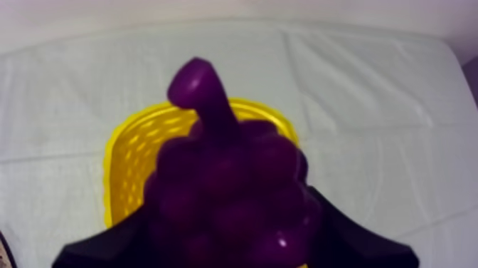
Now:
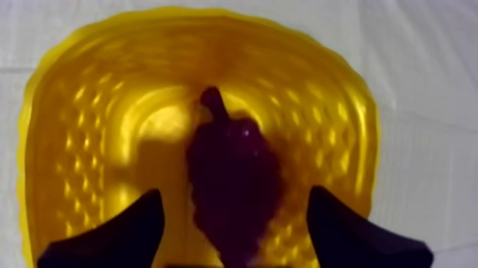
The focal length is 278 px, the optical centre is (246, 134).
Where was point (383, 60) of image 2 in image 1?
[315, 103]
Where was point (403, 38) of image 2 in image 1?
[327, 82]
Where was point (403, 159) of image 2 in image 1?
[353, 165]
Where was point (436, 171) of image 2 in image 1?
[387, 167]
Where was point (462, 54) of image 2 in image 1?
[383, 75]
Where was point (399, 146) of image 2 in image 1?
[346, 157]
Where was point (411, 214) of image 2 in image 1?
[377, 204]
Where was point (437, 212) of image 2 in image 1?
[402, 198]
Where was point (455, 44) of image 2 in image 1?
[375, 70]
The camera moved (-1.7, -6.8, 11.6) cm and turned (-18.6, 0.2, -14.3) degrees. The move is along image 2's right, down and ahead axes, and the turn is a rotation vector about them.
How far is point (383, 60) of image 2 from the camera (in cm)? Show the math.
Match in image 1: (315, 103)
Lens distortion: too large to triangulate
Estimated depth ≈ 25.3 cm
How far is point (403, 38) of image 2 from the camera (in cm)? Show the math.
Match in image 1: (327, 82)
Lens distortion: too large to triangulate
Estimated depth ≈ 25.9 cm
